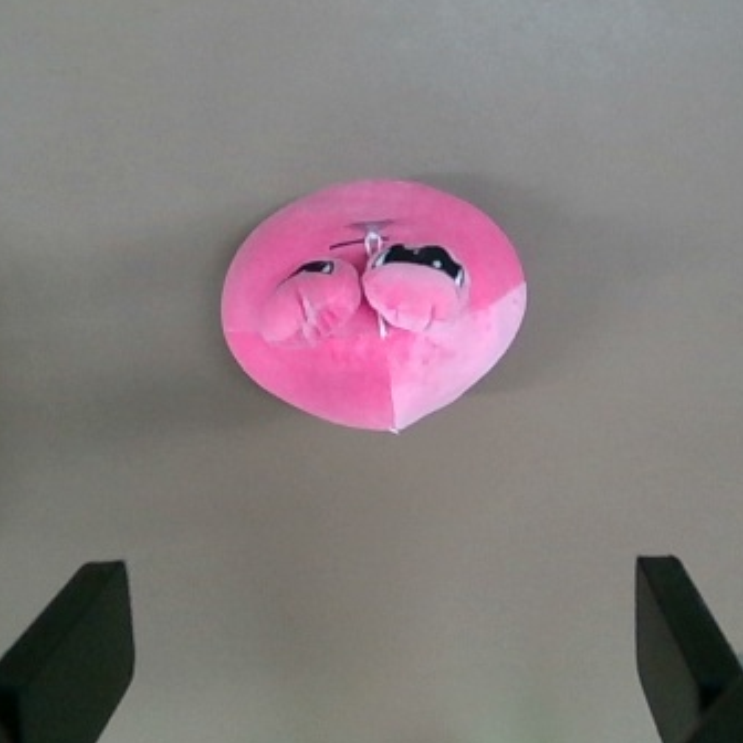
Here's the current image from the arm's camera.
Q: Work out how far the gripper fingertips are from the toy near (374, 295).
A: 28 centimetres, roughly.
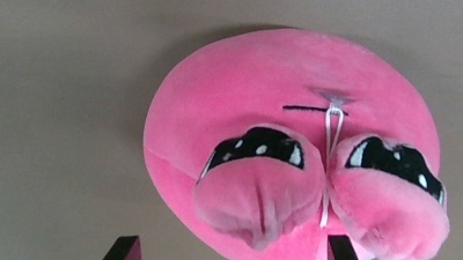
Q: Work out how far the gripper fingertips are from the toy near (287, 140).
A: 5 centimetres, roughly.
